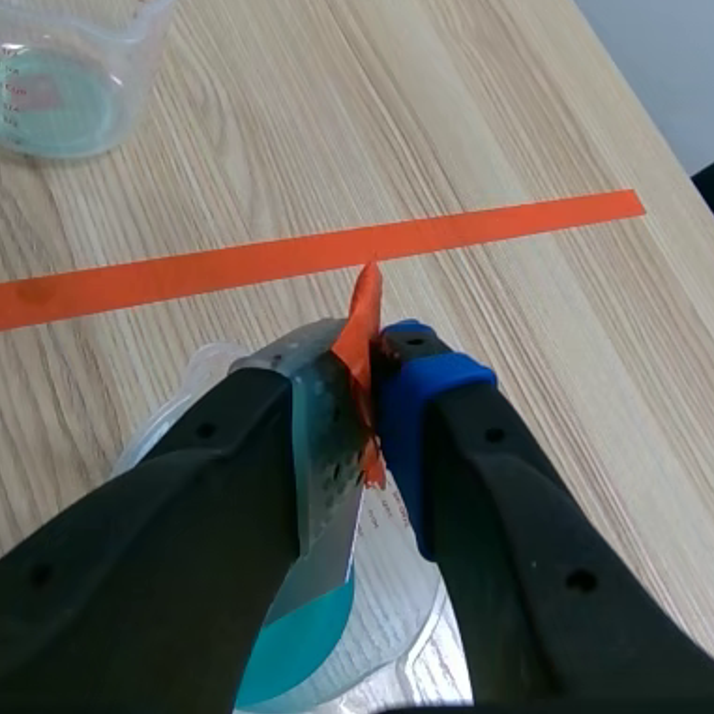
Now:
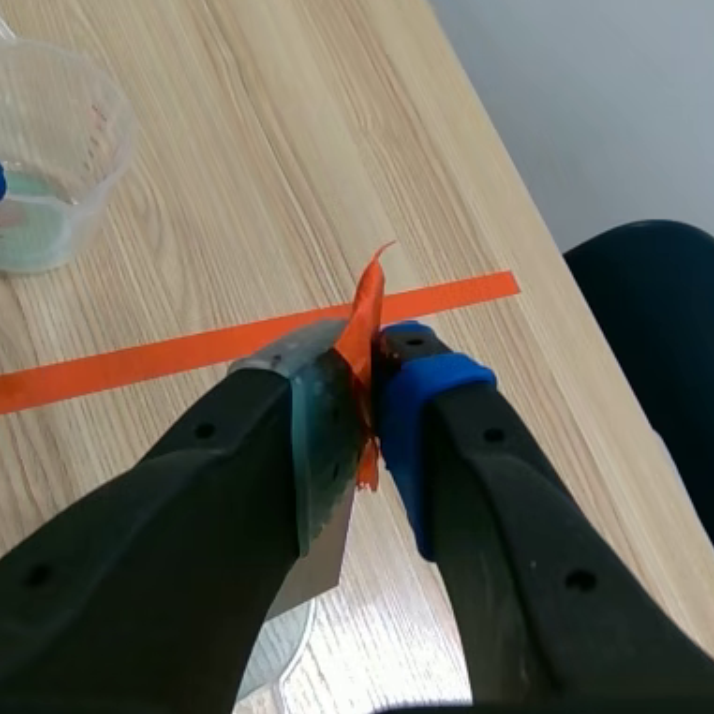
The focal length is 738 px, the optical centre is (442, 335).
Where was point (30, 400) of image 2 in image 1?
[65, 309]
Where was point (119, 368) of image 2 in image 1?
[174, 276]
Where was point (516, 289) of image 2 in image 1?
[641, 210]
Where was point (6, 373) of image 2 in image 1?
[35, 277]
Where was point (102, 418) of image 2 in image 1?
[154, 335]
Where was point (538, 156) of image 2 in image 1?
hidden
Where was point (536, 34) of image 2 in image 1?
out of view
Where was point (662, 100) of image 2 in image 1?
out of view
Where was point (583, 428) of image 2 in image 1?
out of view
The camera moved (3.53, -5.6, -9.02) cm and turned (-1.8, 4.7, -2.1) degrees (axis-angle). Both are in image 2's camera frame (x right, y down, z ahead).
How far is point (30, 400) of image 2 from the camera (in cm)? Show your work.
Same point in image 1: (65, 309)
Lens distortion: small
Without the rotation = (65, 309) rotated by (1.8, -4.7, 2.1) degrees = (-14, 268)
Shift in y = 268 - 400 = -132 px
Pixels from centre = 268 - 335 = -67 px
Depth = (focal length × move down - pixels from centre × move ahead) / shift = (738 × (-5.6) - (-67) × (-9.02)) / (-132) = (-4132.8 - 604.34) / (-132) = -4737.14 / (-132) = 35.9 cm
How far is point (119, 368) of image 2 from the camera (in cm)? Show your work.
Same point in image 1: (174, 276)
Lens distortion: small
Without the rotation = (174, 276) rotated by (1.8, -4.7, 2.1) degrees = (105, 239)
Shift in y = 239 - 368 = -129 px
Pixels from centre = 239 - 335 = -96 px
Depth = (focal length × move down - pixels from centre × move ahead) / shift = (738 × (-5.6) - (-96) × (-9.02)) / (-129) = (-4132.8 - 865.92) / (-129) = -4998.72 / (-129) = 38.7 cm
